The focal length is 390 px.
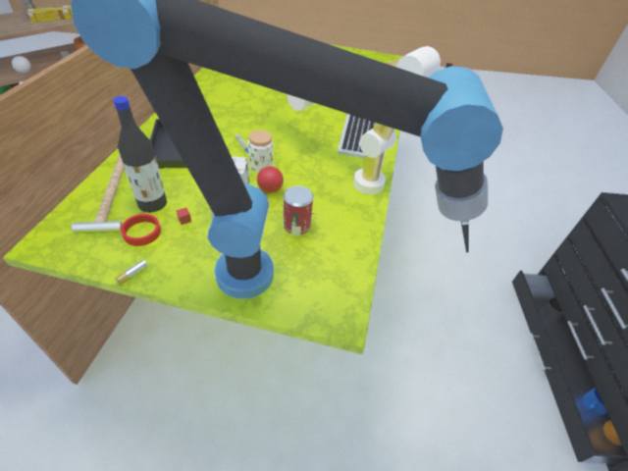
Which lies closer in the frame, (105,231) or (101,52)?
(101,52)

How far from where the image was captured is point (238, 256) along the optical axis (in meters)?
0.79

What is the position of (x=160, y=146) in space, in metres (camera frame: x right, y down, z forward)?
(-0.485, -0.281, 1.242)

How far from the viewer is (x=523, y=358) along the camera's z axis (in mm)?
1681

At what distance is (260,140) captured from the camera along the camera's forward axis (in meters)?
1.11

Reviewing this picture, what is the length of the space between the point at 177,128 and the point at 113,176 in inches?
23.91

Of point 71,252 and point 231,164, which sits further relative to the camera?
point 71,252

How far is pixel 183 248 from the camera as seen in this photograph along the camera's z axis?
966mm

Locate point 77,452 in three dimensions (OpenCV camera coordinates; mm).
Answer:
(-800, 734, 1327)

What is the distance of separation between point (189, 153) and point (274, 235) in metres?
0.42

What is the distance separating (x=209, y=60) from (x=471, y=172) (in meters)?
0.41

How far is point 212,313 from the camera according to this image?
33.98 inches

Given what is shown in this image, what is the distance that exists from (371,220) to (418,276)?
38.35 inches

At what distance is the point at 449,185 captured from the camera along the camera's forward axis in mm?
624

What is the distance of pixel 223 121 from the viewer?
4.508ft

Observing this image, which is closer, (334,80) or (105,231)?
(334,80)

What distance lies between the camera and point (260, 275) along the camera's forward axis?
88.3 cm
